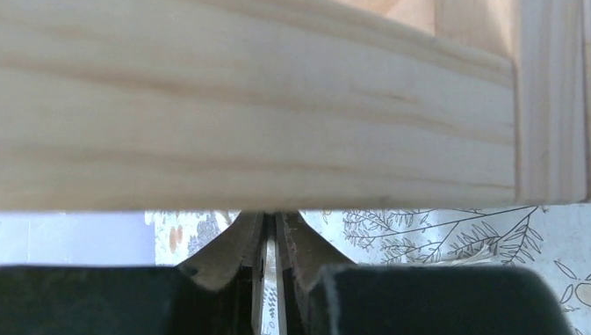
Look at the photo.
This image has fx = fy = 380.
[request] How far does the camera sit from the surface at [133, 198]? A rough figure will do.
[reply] 3 cm.
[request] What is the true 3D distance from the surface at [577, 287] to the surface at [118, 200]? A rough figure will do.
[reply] 19 cm.
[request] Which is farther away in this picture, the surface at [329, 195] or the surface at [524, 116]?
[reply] The surface at [524, 116].
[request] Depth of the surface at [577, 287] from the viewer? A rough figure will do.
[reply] 16 cm.
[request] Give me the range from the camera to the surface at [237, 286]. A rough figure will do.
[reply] 6 cm.
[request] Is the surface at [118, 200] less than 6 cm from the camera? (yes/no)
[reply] Yes.
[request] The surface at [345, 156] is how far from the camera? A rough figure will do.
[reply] 4 cm.
